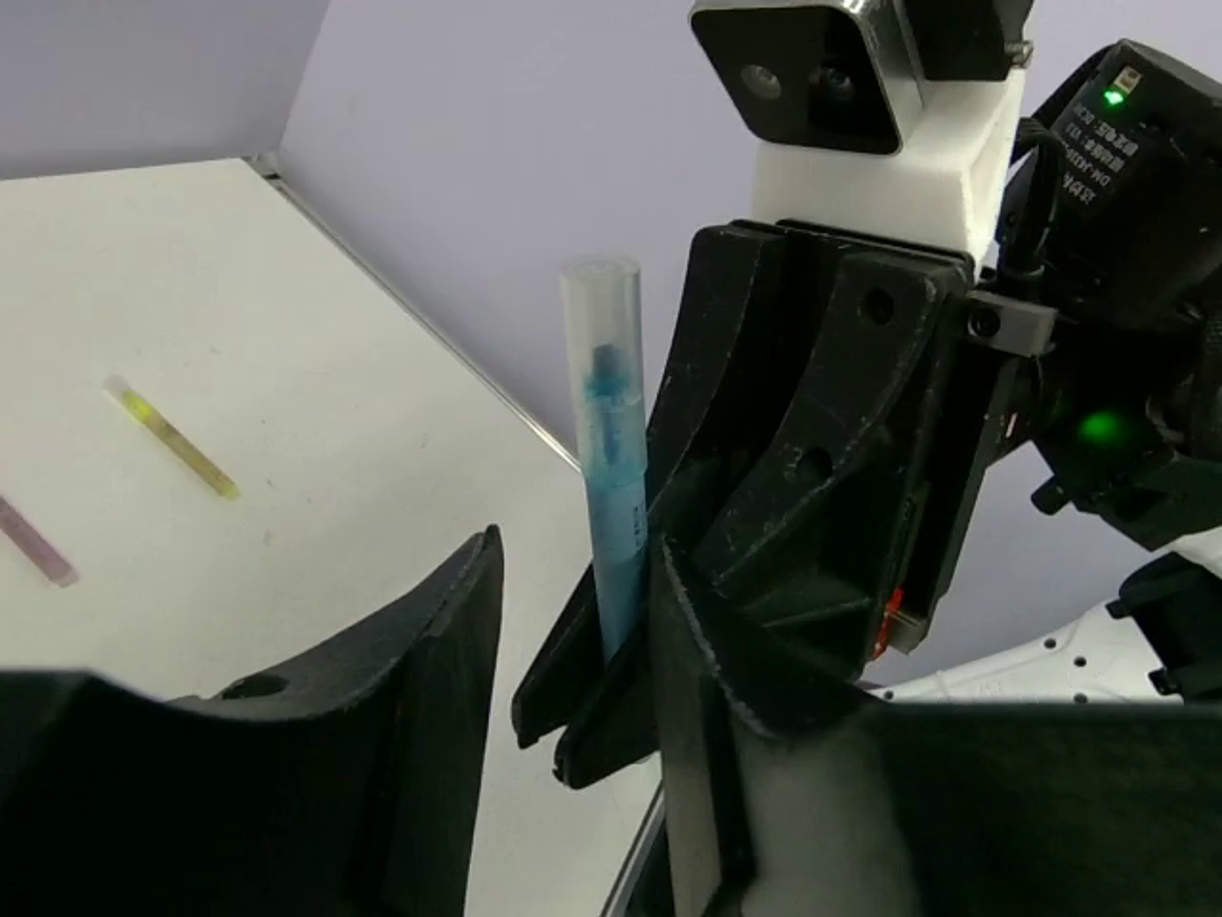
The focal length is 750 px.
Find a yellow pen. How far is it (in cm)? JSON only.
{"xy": [134, 402], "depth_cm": 52.2}
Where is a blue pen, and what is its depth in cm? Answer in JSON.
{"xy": [600, 287], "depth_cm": 11.8}
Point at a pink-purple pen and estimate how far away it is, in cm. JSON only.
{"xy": [41, 558], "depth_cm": 42.6}
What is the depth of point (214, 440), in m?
0.54
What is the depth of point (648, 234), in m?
0.70
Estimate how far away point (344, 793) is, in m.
0.06
